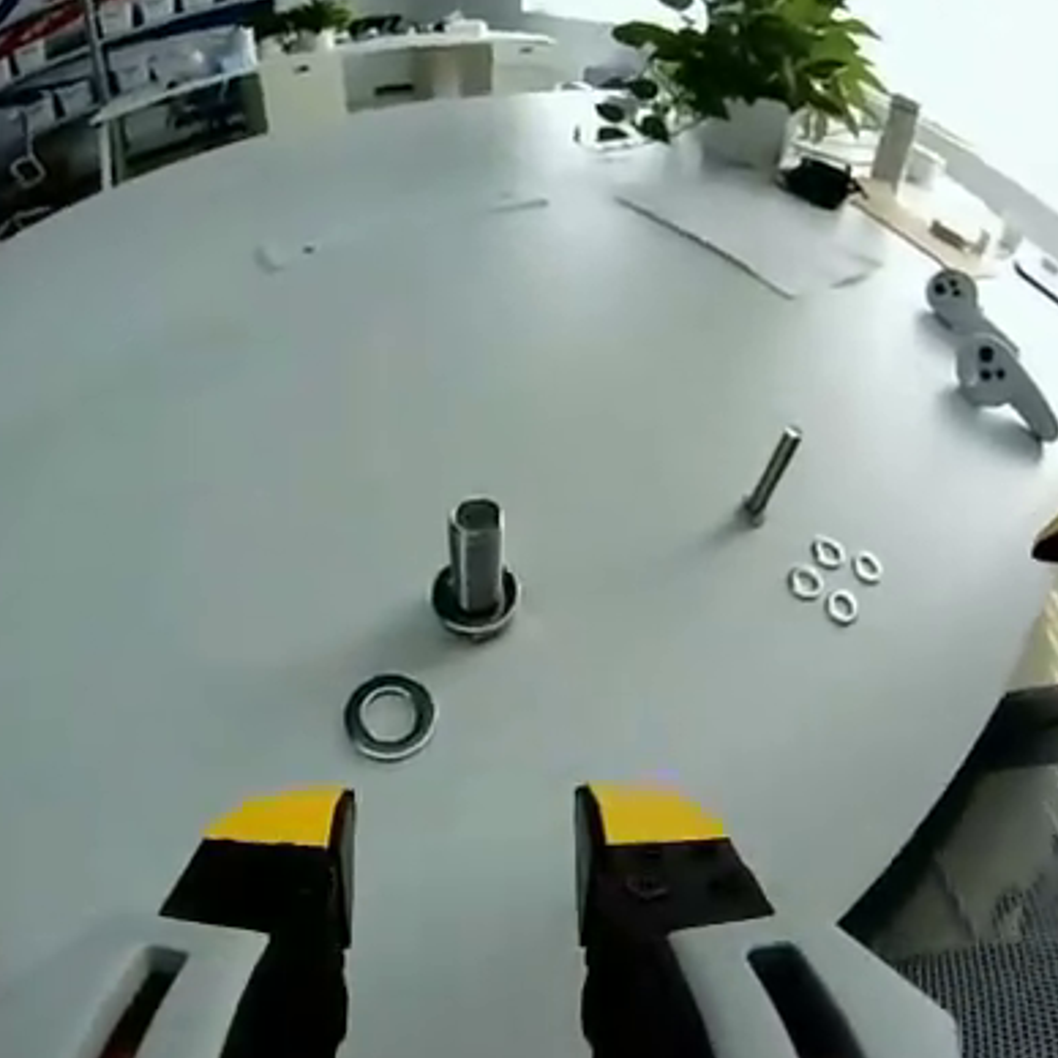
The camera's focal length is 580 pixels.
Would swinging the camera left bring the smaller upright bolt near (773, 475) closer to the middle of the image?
No.
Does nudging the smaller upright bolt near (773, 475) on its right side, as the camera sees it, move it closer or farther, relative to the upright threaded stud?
Closer.
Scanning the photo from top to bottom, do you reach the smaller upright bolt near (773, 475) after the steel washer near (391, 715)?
No.
